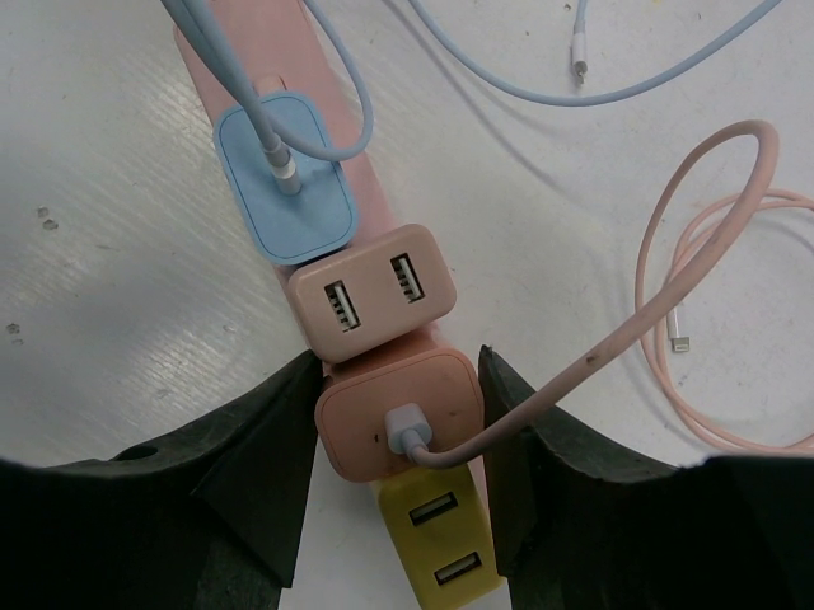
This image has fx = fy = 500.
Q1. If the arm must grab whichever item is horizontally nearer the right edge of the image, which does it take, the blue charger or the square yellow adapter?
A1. the square yellow adapter

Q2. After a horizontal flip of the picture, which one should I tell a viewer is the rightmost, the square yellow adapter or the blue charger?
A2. the blue charger

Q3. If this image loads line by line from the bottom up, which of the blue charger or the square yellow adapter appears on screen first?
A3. the square yellow adapter

